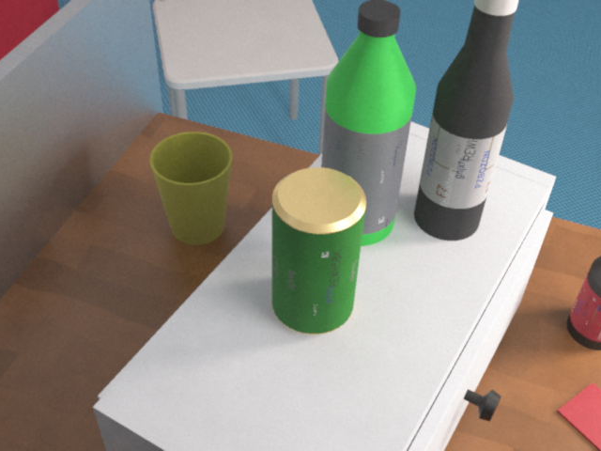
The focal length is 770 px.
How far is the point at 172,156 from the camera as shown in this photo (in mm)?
892

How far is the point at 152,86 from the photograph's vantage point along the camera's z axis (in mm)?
1048

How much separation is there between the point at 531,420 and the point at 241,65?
1.370 metres

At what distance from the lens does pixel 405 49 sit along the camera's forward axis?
112.11 inches

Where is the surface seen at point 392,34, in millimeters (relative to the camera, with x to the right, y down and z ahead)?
(65, -136, 548)

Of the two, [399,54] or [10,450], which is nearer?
[399,54]

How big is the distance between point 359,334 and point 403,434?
9.0 centimetres

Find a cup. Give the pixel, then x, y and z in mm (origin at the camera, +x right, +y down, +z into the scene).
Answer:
(198, 200), at (-111, -27, 847)

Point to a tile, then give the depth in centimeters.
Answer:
[596, 416], 75.8 centimeters

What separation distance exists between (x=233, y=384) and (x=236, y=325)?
0.054 meters

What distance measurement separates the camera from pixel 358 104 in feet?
1.867

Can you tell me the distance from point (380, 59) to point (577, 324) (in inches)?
16.37

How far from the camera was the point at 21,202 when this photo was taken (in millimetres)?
833

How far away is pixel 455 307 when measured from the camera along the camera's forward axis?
62.7 cm

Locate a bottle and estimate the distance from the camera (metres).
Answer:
(371,116), 0.572 metres

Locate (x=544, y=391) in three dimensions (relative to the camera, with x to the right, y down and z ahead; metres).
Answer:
(0.248, 0.169, 0.781)

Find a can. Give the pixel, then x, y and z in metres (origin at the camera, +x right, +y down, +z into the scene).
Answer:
(315,249), at (0.011, 0.016, 0.530)

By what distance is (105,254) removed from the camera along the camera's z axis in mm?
896

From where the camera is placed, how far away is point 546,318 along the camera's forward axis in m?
0.846
